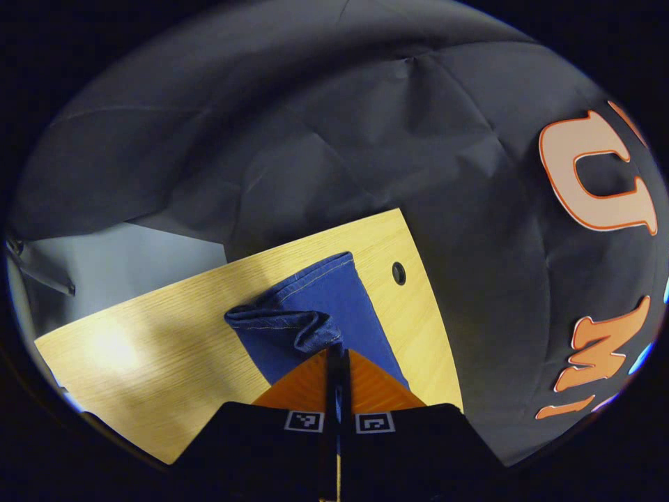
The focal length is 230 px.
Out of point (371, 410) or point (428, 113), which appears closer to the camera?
point (371, 410)

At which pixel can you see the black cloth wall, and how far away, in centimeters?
(312, 126), 49.1 centimeters

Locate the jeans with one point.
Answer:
(329, 314)

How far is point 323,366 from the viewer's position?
0.348ft

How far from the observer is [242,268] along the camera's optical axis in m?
0.250

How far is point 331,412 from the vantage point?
2.56 inches

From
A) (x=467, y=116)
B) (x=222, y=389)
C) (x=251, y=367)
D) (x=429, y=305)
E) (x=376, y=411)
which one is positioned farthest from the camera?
(x=429, y=305)

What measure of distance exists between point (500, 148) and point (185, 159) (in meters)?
0.780

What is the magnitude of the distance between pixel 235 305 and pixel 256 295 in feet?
0.099

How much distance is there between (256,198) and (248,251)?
0.292 metres

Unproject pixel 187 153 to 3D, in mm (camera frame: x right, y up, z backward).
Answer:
(-383, 292, -435)

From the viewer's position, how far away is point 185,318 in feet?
0.596

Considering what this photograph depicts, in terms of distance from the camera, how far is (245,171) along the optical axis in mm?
620

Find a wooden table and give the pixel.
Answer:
(173, 328)

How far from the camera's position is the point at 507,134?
30.7cm

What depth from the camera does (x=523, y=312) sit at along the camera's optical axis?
15.94 inches

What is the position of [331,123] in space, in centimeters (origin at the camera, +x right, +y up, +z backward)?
(-1.0, 36.6, -47.8)

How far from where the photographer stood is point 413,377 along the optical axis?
1.445ft

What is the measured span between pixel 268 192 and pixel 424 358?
72.3 cm

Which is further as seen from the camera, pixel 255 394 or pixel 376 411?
pixel 255 394
